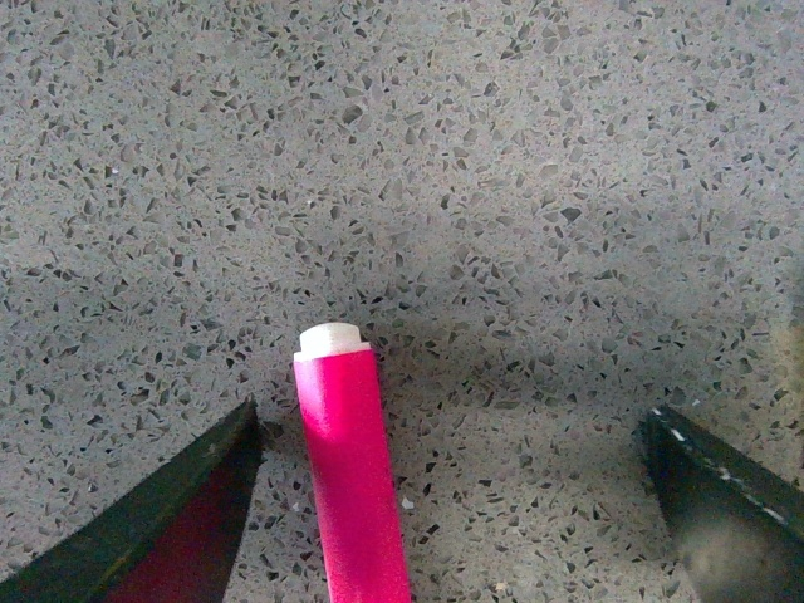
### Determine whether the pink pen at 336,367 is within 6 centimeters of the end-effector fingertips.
Yes

